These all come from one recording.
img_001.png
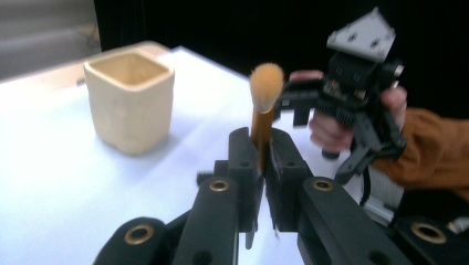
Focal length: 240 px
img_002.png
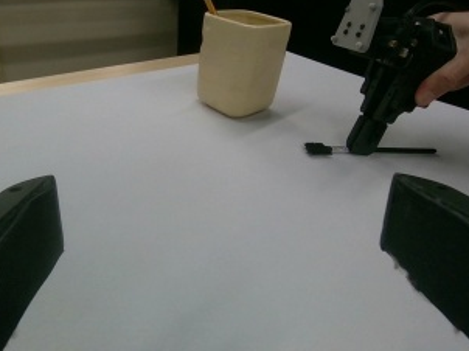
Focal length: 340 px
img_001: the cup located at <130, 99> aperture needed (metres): 0.10
